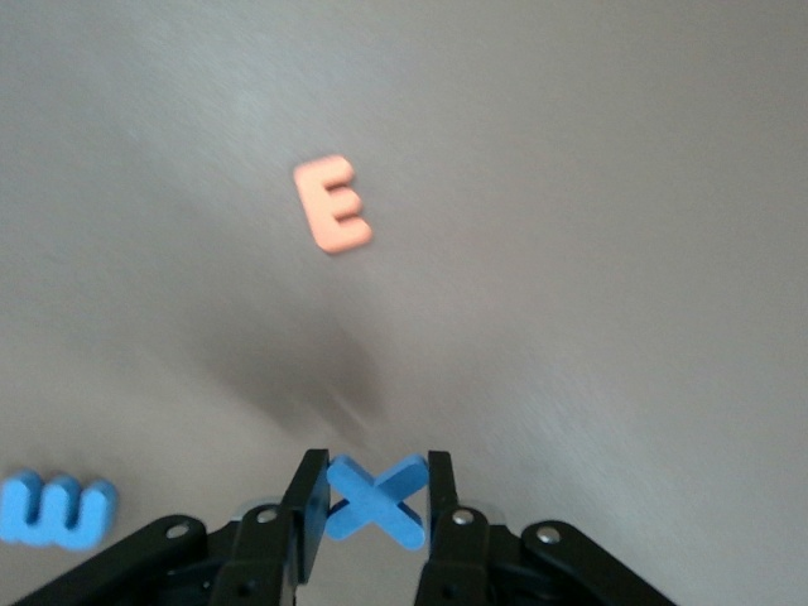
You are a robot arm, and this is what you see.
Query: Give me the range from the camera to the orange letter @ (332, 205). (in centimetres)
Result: 18.1 cm
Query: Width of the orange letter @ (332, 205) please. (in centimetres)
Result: 2.0 cm
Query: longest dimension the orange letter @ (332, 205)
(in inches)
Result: 1.4 in
